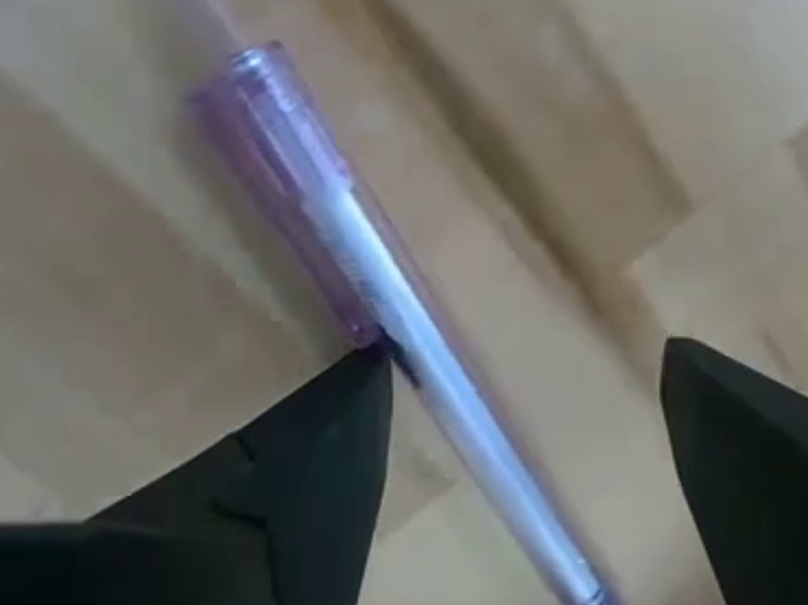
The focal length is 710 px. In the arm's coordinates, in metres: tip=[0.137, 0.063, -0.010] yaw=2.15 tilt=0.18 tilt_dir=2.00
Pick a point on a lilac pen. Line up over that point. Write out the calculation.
Lilac pen: at (383, 313)
Spot straight below the gripper: (527, 340)
Offset right in the image ≈ -0.024 m
Offset up in the image ≈ 0.009 m
Image right, in the arm's axes = (cos(yaw), sin(yaw)) = (cos(2.15), sin(2.15)) = (-0.547, 0.837)
Image up, in the arm's axes = (-sin(yaw), cos(yaw)) = (-0.837, -0.547)
Move = offset right * image right + offset up * image up = -0.024 * (-0.547, 0.837) + 0.009 * (-0.837, -0.547) = (0.006, -0.025) m
Goal = tip + move = (0.137, 0.063) + (0.006, -0.025) = (0.143, 0.038) m
Length of the move = sqrt(0.006^2 + (-0.025)^2) = 0.026 m
Lined up already (within 0.02 m)? 0.026 >= 0.02, so no
